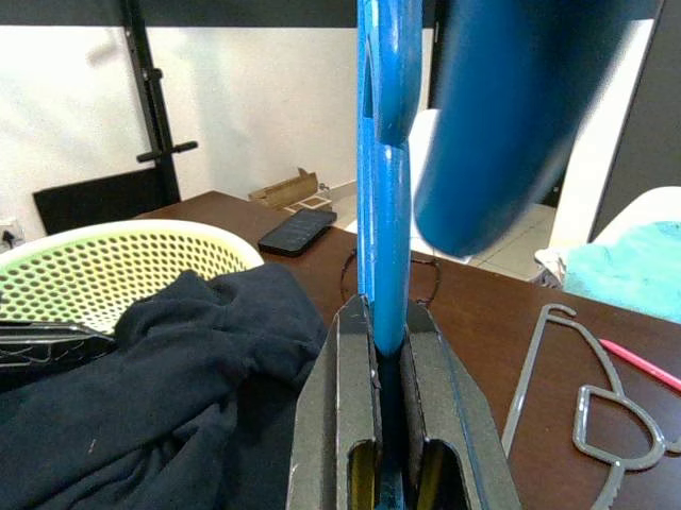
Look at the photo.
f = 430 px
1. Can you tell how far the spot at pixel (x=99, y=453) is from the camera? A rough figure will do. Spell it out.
Two hundred six millimetres
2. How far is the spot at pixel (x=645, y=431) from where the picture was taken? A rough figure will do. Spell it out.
Three hundred forty-one millimetres
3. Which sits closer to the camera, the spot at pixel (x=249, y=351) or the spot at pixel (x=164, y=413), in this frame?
The spot at pixel (x=164, y=413)
